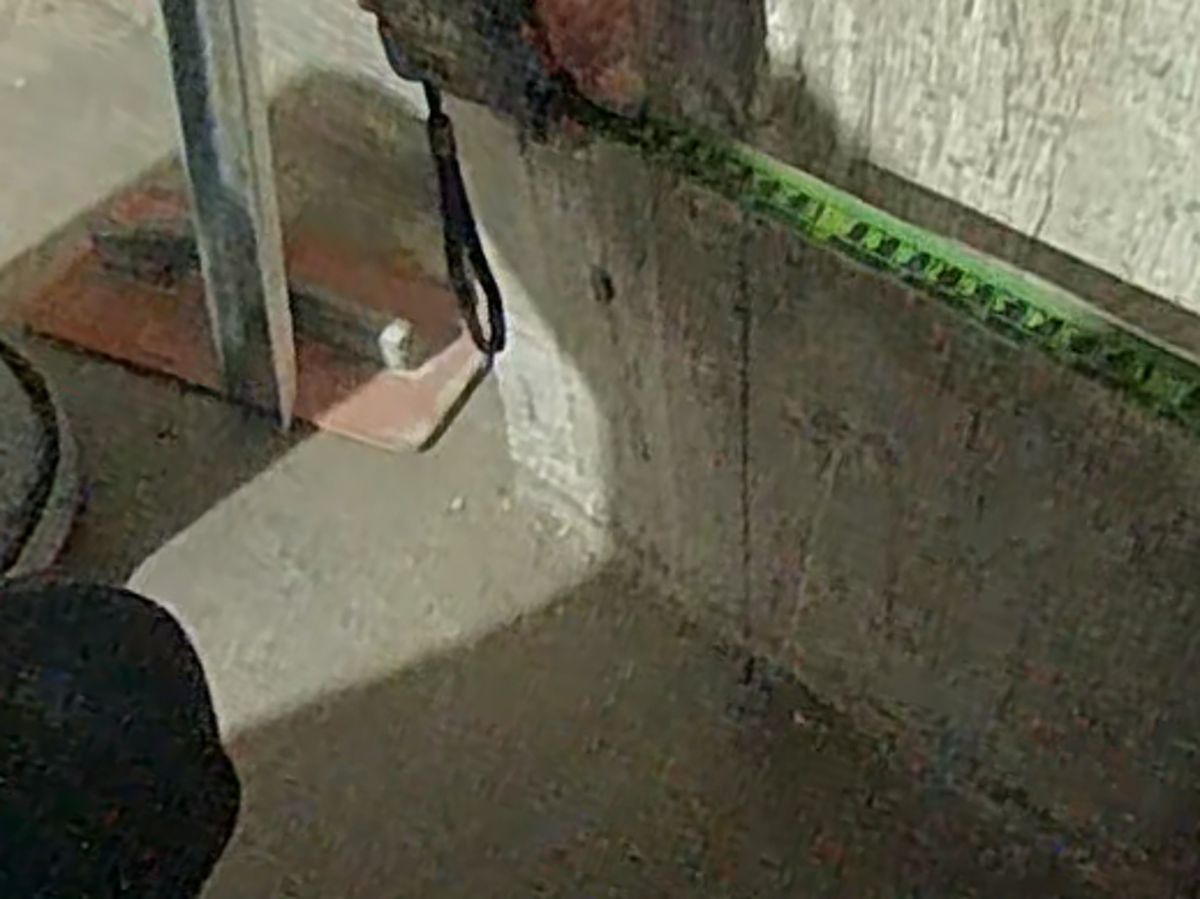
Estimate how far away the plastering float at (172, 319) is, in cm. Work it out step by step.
Edge pixels: (72, 243), (480, 380)
Physical span ~ 27.6 cm
Span in the image = sqrt((480 - 72)**2 + (380 - 243)**2) = 430 px
Focal length ~ 1410 px
Depth = focal length * physical span / span in the image = 1410 * 27.6 / 430 = 90.5 cm
